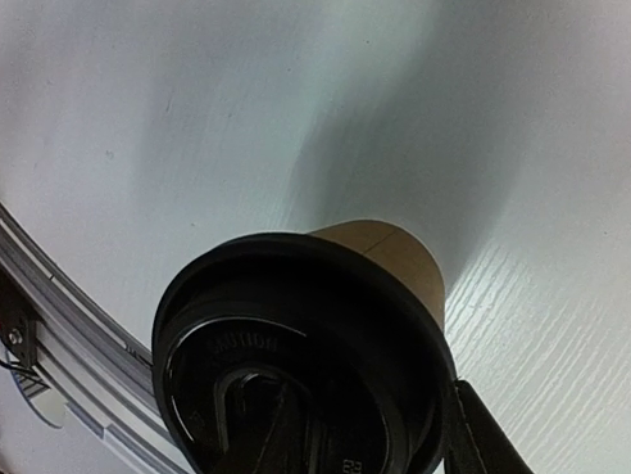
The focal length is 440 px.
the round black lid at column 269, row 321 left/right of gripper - left
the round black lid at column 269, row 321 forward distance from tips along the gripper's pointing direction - 0.7 centimeters
